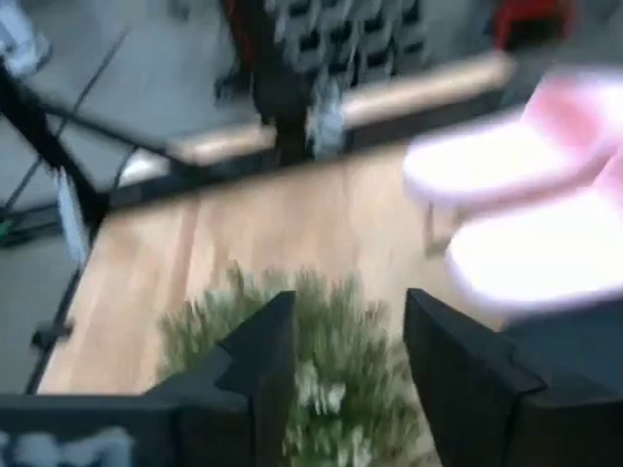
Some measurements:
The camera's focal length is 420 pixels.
Prompt: Suppose the pink slide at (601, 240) gets nudged to the right in the picture; would it end up more centred?
Options: yes | no
Response: no

Prompt: In OpenGL-style texture coordinates with v = 0 at the bottom of the image, which has the smaller v, the pink slide or the plant?
Options: the plant | the pink slide
Response: the plant

Prompt: In a horizontally flipped copy of this photo, is the pink slide to the left or right of the plant?
Options: right | left
Response: left

